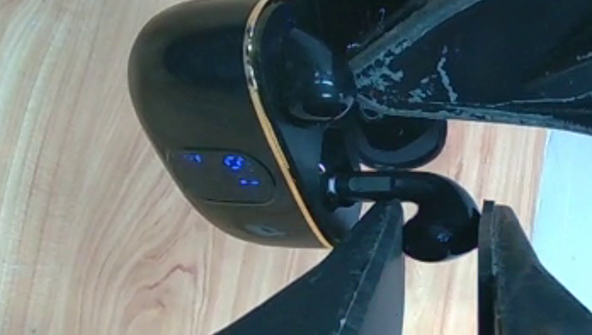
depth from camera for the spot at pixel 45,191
10.9 inches.
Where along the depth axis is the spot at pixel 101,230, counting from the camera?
11.6 inches.
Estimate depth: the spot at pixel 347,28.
5.3 inches.
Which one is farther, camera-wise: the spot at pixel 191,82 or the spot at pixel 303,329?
The spot at pixel 191,82.
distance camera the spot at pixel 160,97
5.1 inches.
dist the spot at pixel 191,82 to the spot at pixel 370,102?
1.3 inches.
